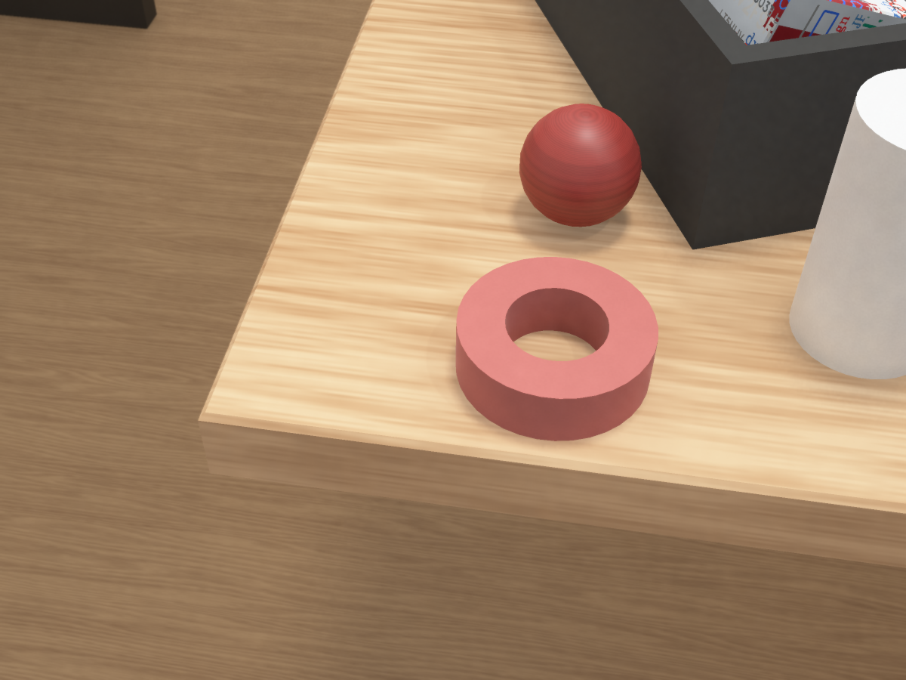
I need to know which of the point at 435,292 and the point at 904,297 is farther from the camera.

point at 435,292

What's the as-the-crow-flies distance from the ball at pixel 580,165 to the point at 463,225 in centimeters? Number only.

5.2

How far is the ball at pixel 580,165 from where the picture was taken in centimeters? Number only.

38.0

Which one is deeper in the image, the point at 771,437 or the point at 168,245?

point at 168,245

